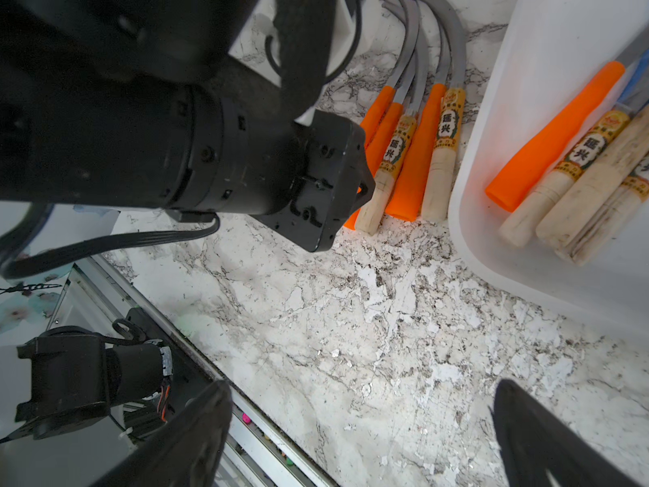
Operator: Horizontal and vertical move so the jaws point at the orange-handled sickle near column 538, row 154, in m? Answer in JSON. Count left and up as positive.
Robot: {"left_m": -0.163, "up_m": 0.043}
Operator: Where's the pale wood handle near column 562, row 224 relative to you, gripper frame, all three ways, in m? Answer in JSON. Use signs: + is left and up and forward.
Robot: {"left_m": -0.157, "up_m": 0.006, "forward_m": 0.130}
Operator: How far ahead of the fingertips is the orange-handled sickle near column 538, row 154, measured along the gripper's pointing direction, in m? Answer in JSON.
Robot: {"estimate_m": 0.191}
